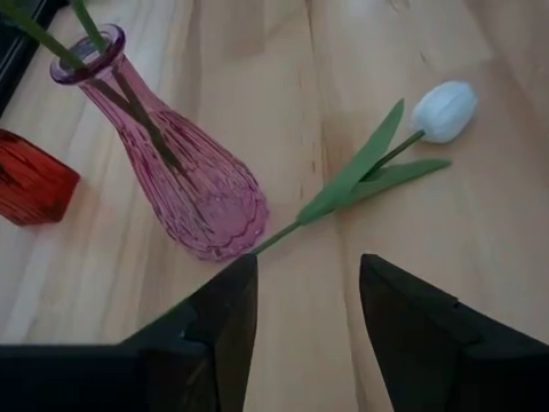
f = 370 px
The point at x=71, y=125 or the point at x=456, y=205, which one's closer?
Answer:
the point at x=456, y=205
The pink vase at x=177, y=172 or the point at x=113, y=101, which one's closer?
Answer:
the point at x=113, y=101
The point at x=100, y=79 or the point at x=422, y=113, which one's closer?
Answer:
the point at x=100, y=79
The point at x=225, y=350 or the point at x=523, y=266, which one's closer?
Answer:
the point at x=225, y=350
